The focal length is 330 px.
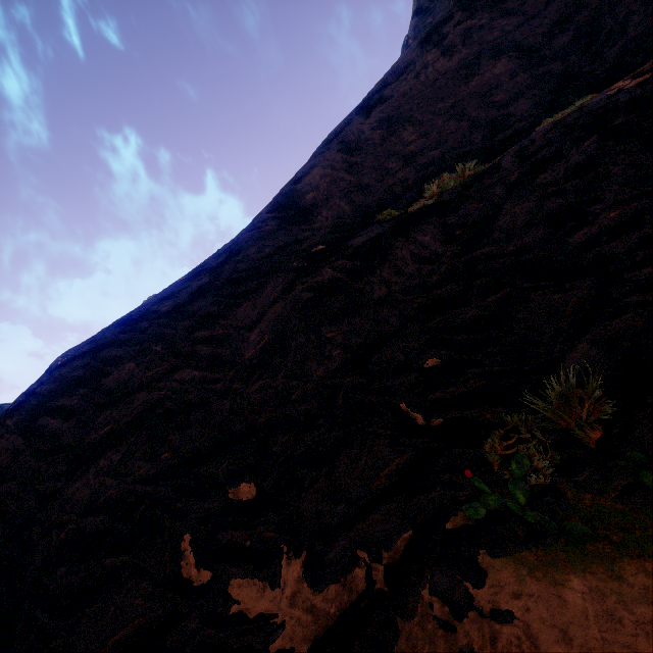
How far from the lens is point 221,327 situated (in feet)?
22.7

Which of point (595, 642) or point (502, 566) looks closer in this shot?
point (595, 642)

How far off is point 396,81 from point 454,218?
27.4ft

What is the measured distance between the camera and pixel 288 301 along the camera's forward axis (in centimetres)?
647

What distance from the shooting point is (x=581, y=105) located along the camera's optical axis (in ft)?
21.7

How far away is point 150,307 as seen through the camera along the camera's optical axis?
28.5 ft

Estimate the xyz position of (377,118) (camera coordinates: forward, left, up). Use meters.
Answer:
(10.98, -1.70, 6.98)

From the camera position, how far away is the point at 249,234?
981cm

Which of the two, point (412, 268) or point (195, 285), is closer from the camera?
point (412, 268)

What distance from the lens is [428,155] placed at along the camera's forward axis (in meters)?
9.62

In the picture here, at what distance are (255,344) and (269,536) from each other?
11.1 ft

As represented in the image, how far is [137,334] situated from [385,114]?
10.2 m

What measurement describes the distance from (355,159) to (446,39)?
16.6ft

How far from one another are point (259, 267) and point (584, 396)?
6854 millimetres

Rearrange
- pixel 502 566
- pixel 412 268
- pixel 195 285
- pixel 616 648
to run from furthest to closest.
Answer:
pixel 195 285 > pixel 412 268 > pixel 502 566 > pixel 616 648

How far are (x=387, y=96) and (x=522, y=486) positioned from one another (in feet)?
41.5

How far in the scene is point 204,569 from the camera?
3.40 meters

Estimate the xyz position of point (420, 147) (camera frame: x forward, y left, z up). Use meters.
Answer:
(9.87, -2.85, 5.41)

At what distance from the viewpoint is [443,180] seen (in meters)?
8.85

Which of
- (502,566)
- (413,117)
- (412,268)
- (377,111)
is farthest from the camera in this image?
(377,111)

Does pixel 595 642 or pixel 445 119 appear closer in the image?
pixel 595 642

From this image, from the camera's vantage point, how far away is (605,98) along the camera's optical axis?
614 cm

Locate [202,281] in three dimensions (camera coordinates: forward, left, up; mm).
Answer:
(8773, 3331, 1220)
